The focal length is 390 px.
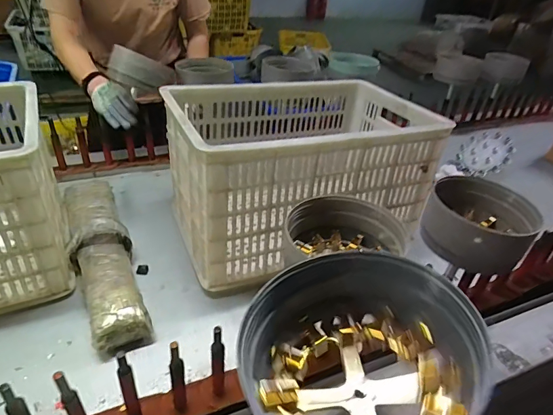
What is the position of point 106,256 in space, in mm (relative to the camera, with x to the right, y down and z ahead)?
(-282, 81, 641)

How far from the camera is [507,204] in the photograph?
559 millimetres

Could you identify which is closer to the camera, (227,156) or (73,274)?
(227,156)

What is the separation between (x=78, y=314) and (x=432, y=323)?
1.844 ft

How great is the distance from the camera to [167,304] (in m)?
0.648

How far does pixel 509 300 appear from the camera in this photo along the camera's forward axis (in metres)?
0.732

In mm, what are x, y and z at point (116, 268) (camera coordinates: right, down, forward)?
(-258, 99, 623)

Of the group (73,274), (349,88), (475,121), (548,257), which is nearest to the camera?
(73,274)

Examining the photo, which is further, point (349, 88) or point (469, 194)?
point (349, 88)

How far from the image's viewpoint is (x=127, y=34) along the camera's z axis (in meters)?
1.180

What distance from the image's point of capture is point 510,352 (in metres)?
0.640

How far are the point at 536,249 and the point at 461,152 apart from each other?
0.604 metres

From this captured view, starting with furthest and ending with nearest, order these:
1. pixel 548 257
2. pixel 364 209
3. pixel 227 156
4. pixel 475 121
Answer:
pixel 475 121, pixel 548 257, pixel 227 156, pixel 364 209

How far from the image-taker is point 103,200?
79.8cm

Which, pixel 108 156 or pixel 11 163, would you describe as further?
pixel 108 156

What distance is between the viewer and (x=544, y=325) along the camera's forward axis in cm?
68.1

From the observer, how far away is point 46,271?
607 millimetres

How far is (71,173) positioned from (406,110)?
79.5cm

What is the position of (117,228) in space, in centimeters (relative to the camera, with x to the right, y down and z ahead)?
(-28.2, 3.7, 68.9)

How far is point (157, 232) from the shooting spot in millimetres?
794

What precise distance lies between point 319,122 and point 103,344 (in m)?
0.660

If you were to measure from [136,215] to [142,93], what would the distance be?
314 mm

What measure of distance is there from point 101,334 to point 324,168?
41.3 centimetres
